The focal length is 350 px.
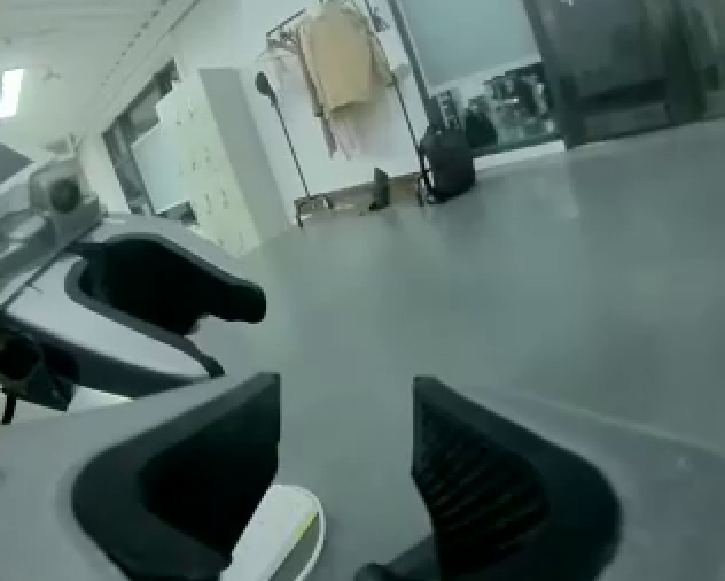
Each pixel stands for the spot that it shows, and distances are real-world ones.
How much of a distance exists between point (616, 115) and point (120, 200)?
675.0cm

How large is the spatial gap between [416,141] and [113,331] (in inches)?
88.68

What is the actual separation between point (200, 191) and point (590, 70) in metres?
3.290

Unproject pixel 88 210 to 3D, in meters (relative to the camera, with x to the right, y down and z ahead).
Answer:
(-0.160, -0.039, 0.164)

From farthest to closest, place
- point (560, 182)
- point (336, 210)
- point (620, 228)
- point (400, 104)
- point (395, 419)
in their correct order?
point (336, 210), point (400, 104), point (560, 182), point (620, 228), point (395, 419)

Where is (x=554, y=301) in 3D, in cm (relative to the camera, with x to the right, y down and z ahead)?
(49.4, 4.6, 85.7)

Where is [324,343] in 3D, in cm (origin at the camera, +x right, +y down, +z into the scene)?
(-11.2, 16.0, 105.6)

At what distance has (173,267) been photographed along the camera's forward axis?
0.190m

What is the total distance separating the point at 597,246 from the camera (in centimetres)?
97.5

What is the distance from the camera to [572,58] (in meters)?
1.678

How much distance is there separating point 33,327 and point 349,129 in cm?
238.7

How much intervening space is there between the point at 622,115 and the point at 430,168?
1.338 m

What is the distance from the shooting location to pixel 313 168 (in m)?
2.677

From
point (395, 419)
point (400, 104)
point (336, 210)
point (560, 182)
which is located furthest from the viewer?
point (336, 210)

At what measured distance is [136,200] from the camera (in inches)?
196.35

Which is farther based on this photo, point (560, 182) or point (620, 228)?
point (560, 182)

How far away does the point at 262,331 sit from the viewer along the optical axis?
4.078ft

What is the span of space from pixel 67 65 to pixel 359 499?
462.6cm

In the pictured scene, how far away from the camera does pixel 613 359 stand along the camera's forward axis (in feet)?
2.089

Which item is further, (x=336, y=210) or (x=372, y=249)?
(x=336, y=210)

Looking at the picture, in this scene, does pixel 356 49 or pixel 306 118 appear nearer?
pixel 356 49

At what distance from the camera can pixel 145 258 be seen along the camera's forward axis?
186mm

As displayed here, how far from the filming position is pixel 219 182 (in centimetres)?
277.0
